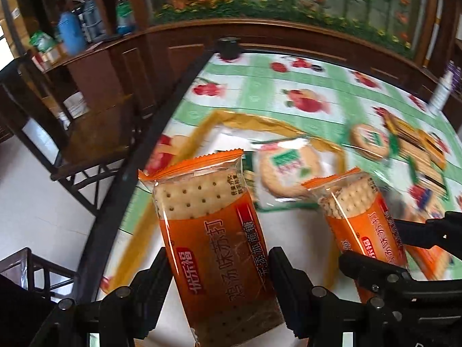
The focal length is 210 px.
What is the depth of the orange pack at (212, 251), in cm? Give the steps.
Physical size ~ 5.1 cm
Edges: (171, 265), (262, 235)
Size in the image = sqrt((262 - 171)**2 + (265 - 235)**2) = 96 px
Distance from the camera = focal length * physical size / size in the image = 210 * 5.1 / 96 = 11.2 cm
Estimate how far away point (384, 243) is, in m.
0.111
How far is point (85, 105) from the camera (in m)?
1.225
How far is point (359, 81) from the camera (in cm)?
38.6
